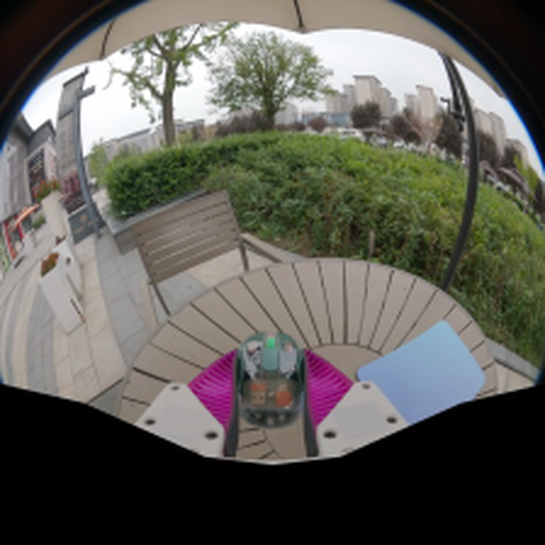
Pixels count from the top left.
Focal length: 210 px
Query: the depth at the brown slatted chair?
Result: About 89.7 cm
